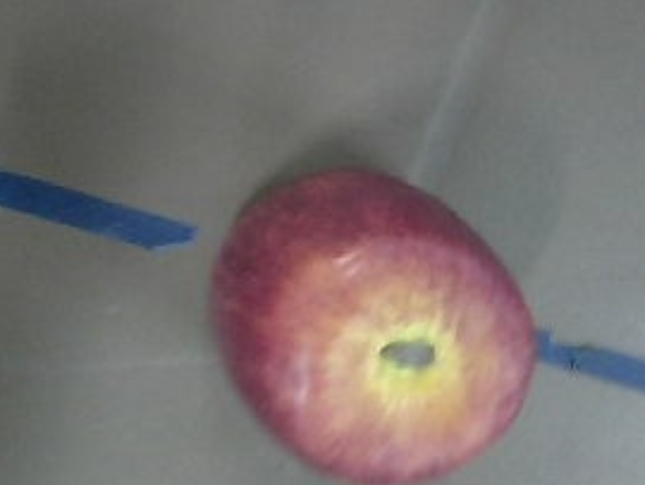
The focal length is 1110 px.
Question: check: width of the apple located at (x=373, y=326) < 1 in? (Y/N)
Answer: N

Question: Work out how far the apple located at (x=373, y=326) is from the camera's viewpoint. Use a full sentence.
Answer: From the lens, the apple located at (x=373, y=326) is about 9.4 in away.

